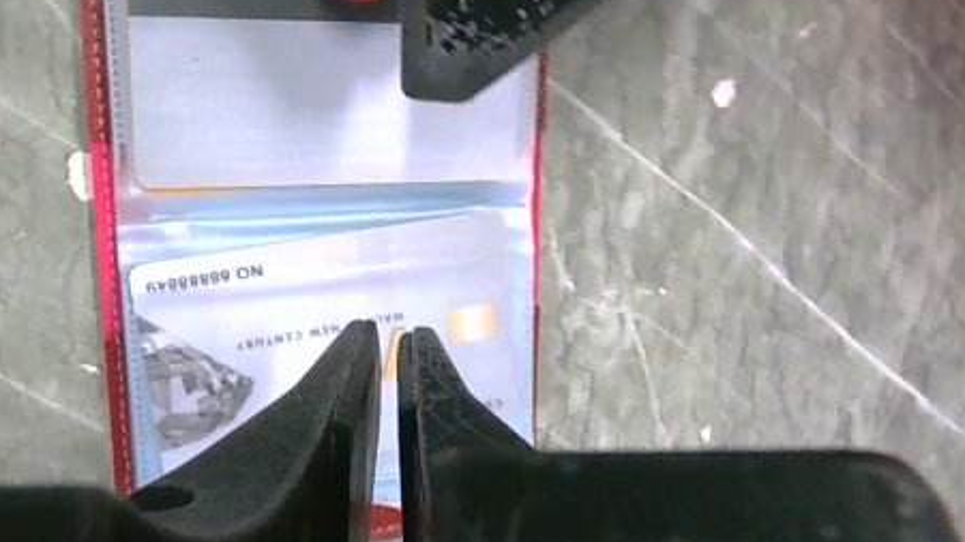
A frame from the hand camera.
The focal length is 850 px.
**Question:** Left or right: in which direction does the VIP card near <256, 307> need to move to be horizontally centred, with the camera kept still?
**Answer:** Right

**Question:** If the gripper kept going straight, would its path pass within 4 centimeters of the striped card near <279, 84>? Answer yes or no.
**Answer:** Yes

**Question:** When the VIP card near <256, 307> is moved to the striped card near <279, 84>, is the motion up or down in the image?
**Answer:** Up

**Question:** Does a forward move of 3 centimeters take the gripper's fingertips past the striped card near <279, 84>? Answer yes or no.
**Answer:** No

